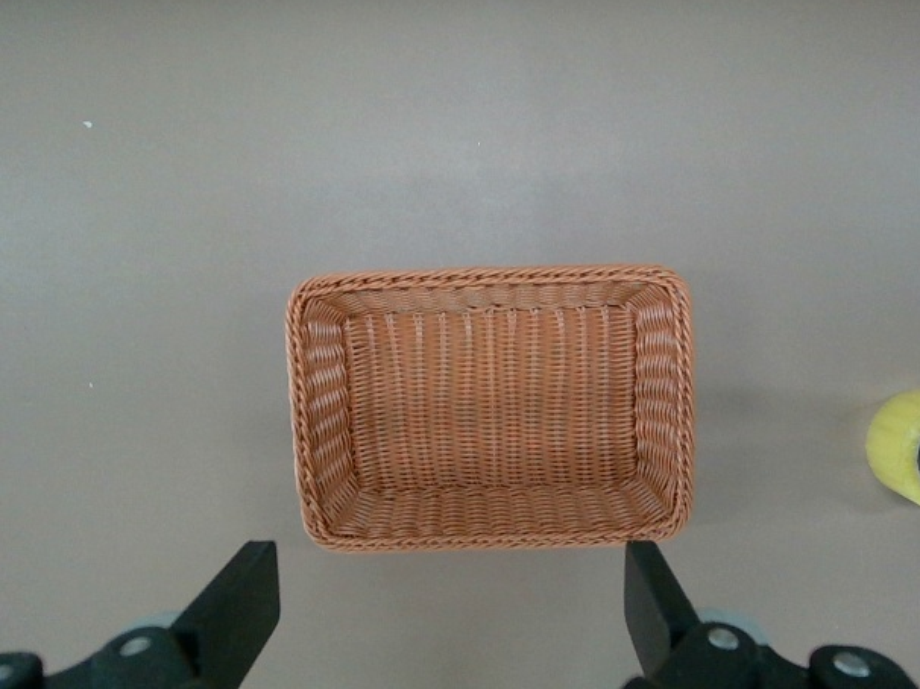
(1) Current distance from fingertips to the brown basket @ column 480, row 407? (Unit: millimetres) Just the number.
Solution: 394
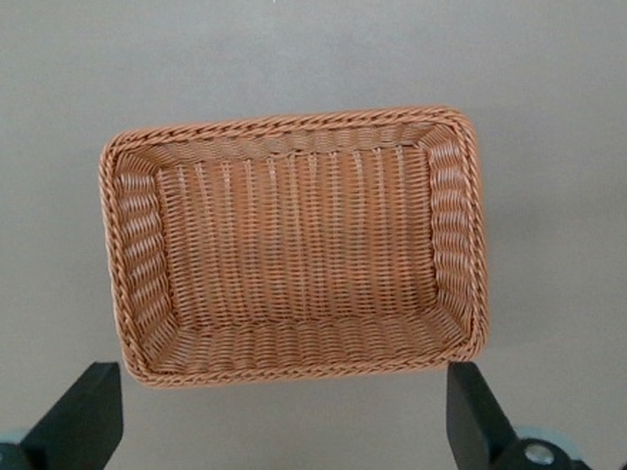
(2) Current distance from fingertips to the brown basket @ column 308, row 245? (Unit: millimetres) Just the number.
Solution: 396
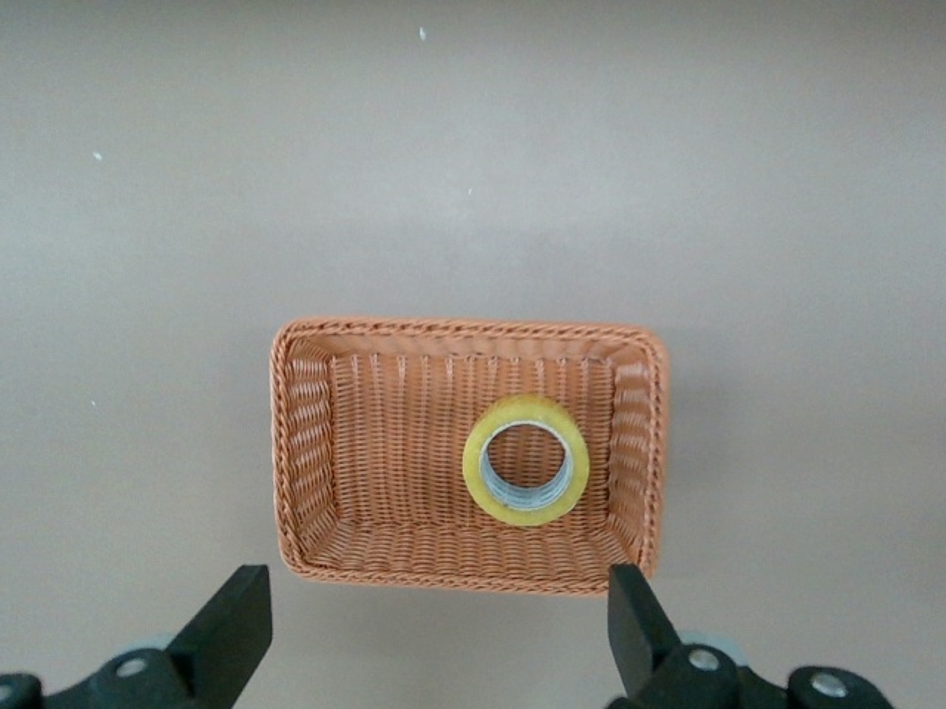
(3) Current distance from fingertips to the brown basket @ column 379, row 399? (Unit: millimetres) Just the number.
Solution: 401
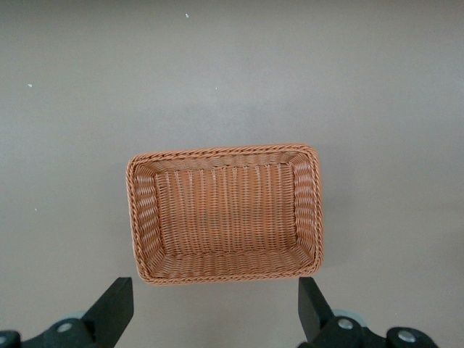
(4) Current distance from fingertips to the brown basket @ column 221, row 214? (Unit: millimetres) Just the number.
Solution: 394
